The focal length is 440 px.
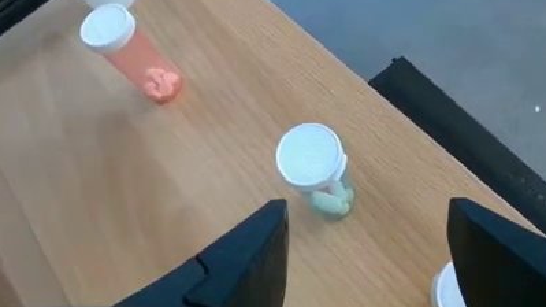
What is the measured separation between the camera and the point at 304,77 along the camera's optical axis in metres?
0.259

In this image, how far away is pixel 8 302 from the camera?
0.432m

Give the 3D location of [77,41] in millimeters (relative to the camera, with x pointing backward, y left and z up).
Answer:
(-324, 134, 78)

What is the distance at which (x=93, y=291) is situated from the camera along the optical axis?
0.247m

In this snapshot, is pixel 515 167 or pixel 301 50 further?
pixel 515 167

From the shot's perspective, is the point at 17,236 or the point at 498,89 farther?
the point at 498,89

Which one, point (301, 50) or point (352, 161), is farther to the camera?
point (301, 50)

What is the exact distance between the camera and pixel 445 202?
0.684 ft

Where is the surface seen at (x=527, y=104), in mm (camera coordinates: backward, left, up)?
(-1170, -725, 138)

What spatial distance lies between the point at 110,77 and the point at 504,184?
0.629 metres

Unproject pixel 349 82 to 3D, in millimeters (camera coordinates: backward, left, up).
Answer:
(-249, -44, 40)

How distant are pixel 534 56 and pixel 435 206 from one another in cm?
126.5

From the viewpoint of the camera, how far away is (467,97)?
123.1 cm

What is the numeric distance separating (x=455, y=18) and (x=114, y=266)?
1.372 m

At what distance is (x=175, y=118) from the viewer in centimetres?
27.4

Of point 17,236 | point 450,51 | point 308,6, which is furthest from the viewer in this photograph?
point 308,6

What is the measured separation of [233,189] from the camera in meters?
0.245

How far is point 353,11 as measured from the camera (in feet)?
4.800

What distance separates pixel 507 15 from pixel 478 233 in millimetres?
1466

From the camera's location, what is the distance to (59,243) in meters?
0.263

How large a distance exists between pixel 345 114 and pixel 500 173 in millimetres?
570

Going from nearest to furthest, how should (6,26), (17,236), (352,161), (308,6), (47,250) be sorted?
(352,161) < (47,250) < (17,236) < (6,26) < (308,6)

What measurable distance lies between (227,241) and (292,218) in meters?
0.149
